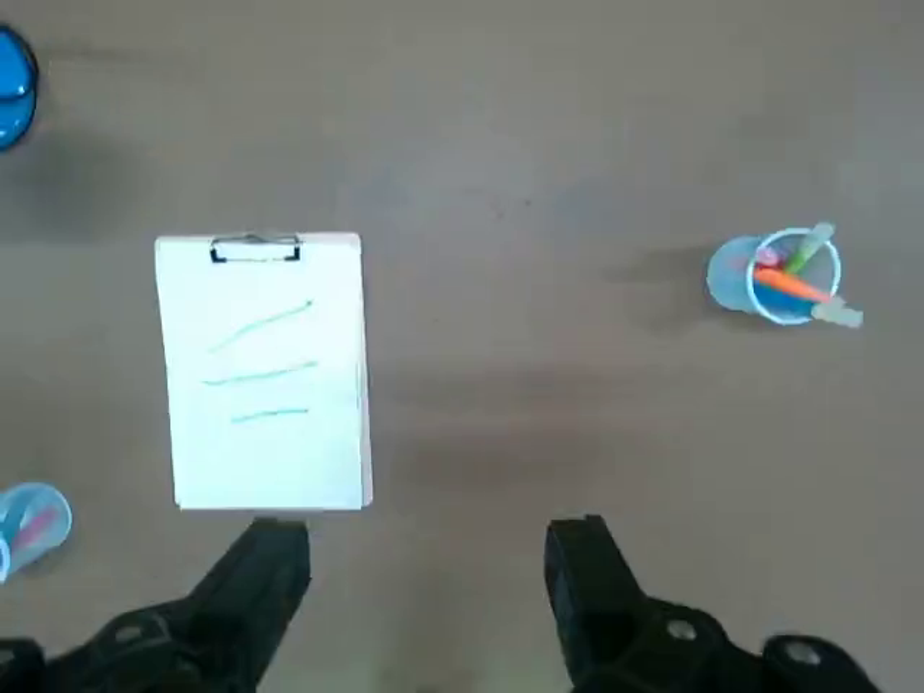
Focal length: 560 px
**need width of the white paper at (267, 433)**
0.223 meters

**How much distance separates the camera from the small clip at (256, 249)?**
0.596 meters

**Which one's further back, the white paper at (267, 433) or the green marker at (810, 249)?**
The white paper

